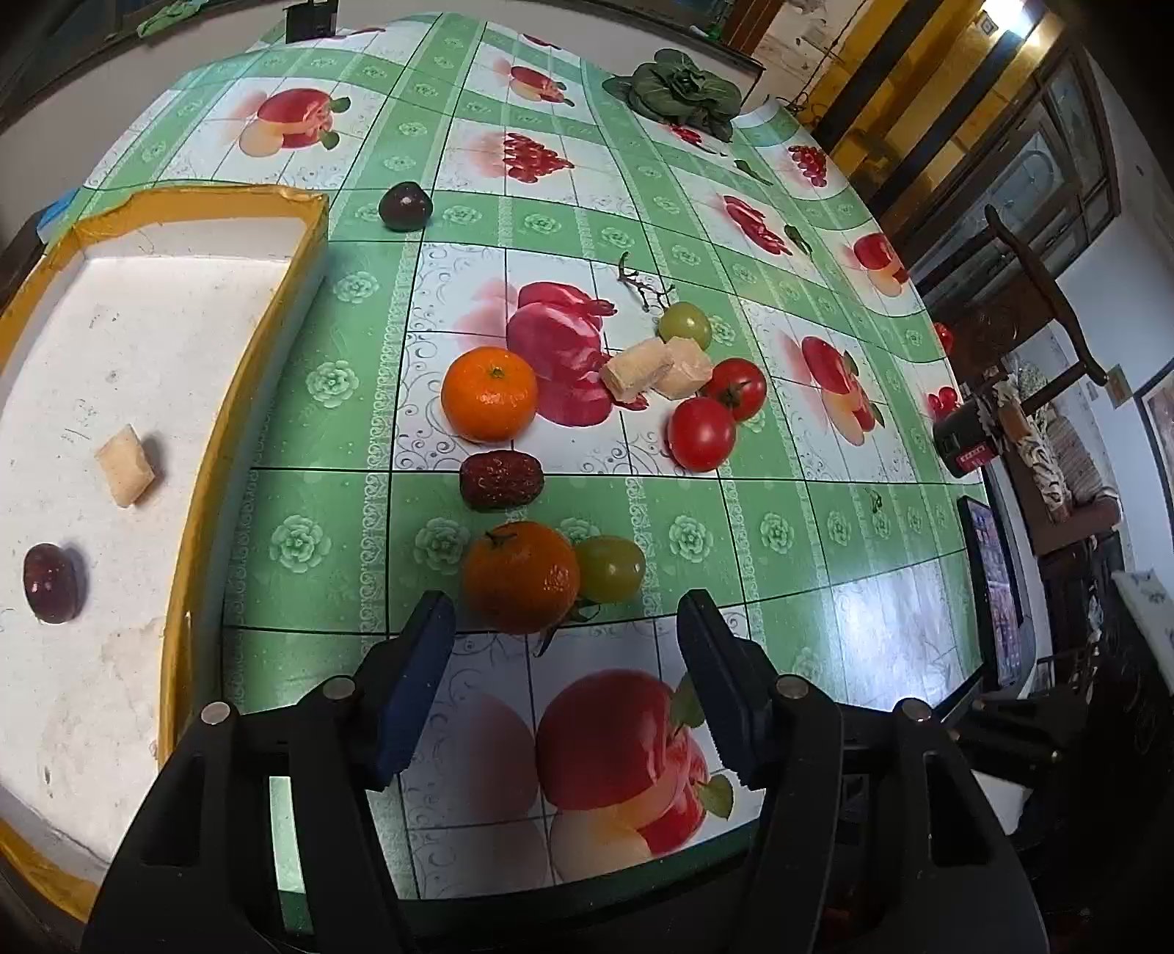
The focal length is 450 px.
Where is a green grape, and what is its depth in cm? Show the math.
Position in the image: (610, 569)
Opposite edges: (608, 535), (615, 604)
Span in the image = sqrt((615 - 608)^2 + (604 - 535)^2) = 69 px
Physical span: about 2.4 cm
Depth = focal length * physical span / span in the image = 450 * 2.4 / 69 = 15.7 cm
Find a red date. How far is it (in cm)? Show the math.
Position in the image: (501, 481)
Opposite edges: (459, 484), (544, 476)
Span in the image = sqrt((544 - 459)^2 + (484 - 476)^2) = 85 px
Physical span: about 3.0 cm
Depth = focal length * physical span / span in the image = 450 * 3.0 / 85 = 15.9 cm
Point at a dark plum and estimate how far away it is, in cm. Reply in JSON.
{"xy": [406, 208], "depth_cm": 19.6}
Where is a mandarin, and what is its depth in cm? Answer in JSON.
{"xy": [522, 577], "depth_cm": 12.5}
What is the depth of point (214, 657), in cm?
10.3
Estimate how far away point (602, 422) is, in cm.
19.4
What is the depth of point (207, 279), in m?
0.155
